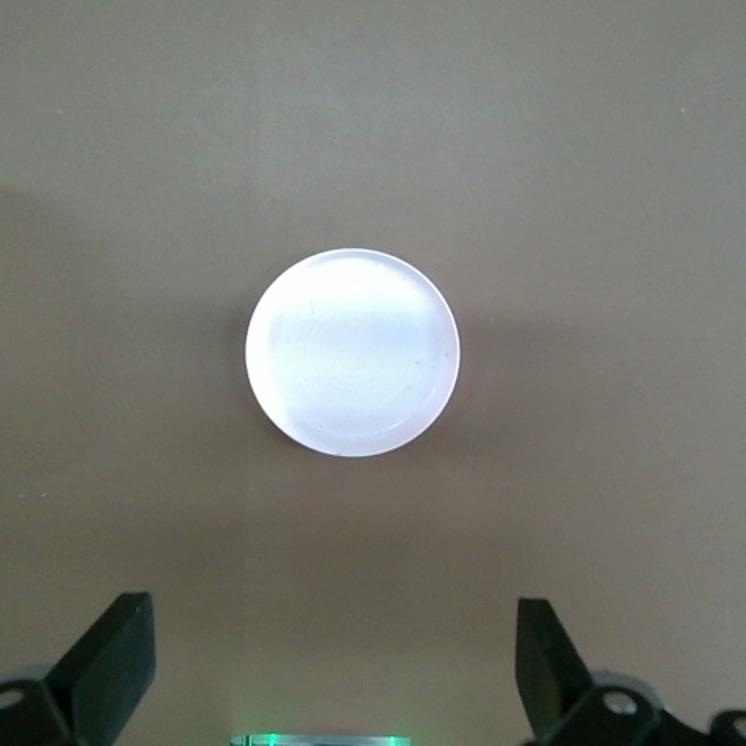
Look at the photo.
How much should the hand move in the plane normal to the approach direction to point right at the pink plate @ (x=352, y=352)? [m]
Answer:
Left by 0.011 m, then up by 0.045 m.
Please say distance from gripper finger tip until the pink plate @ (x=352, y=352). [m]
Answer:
Roughly 0.399 m.
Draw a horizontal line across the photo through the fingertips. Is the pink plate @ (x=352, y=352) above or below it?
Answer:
Above.
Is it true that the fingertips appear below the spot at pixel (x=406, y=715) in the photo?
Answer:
No.
